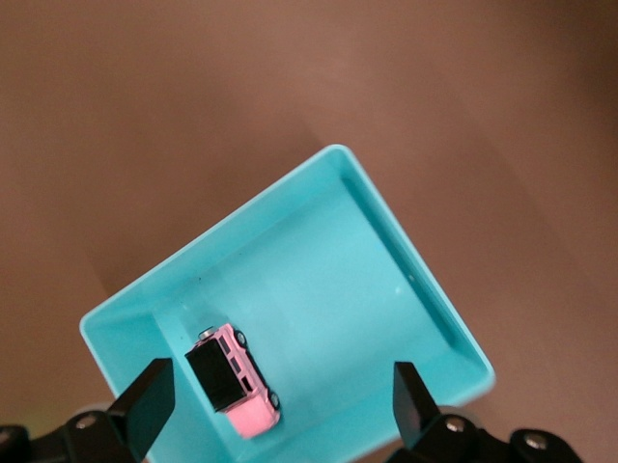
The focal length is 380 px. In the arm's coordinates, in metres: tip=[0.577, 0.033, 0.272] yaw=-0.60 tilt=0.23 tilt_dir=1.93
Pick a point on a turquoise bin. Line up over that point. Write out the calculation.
Turquoise bin: pixel (406, 280)
Spot straight below the gripper: (343, 290)
Error right in the image ≈ 0.067 m
Error up in the image ≈ 0.012 m
Image right, in the arm's axes = (cos(yaw), sin(yaw)) = (cos(-0.60), sin(-0.60)) = (0.825, -0.565)
Image up, in the arm's axes = (-sin(yaw), cos(yaw)) = (0.565, 0.825)
Move = error right × image right + error up × image up = 0.067 × (0.825, -0.565) + 0.012 × (0.565, 0.825) = (0.062, -0.028) m
New position = tip + move = (0.577, 0.033) + (0.062, -0.028) = (0.639, 0.005) m
Length of the move = √(0.062² + (-0.028)²) = 0.068 m
Lined up already (within 0.02 m)? 0.068 ≥ 0.02, so no
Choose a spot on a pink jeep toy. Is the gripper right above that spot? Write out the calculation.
Pink jeep toy: pixel (236, 381)
Spot straight below the gripper: (343, 290)
Error right in the image ≈ -0.109 m
Error up in the image ≈ -0.090 m
Image right, in the arm's axes = (cos(yaw), sin(yaw)) = (cos(-0.60), sin(-0.60)) = (0.825, -0.565)
Image up, in the arm's axes = (-sin(yaw), cos(yaw)) = (0.565, 0.825)
Move = error right × image right + error up × image up = -0.109 × (0.825, -0.565) + (-0.090) × (0.565, 0.825) = (-0.141, -0.013) m
New position = tip + move = (0.577, 0.033) + (-0.141, -0.013) = (0.436, 0.020) m
Length of the move = √((-0.141)² + (-0.013)²) = 0.142 m
Lined up (within 0.02 m)? 0.142 ≥ 0.02, so no
